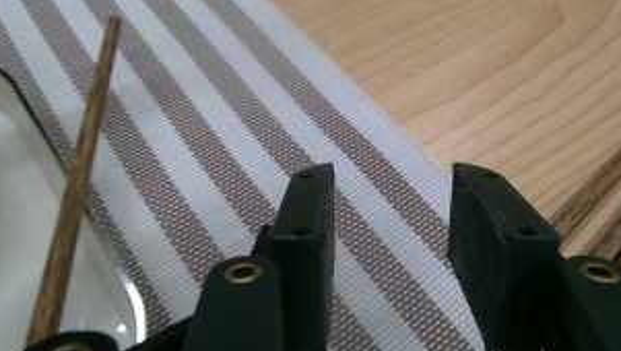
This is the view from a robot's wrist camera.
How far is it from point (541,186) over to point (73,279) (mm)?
about 161 mm
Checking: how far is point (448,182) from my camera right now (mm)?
about 162 mm
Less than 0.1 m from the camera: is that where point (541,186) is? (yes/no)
no
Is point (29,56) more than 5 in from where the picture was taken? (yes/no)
yes
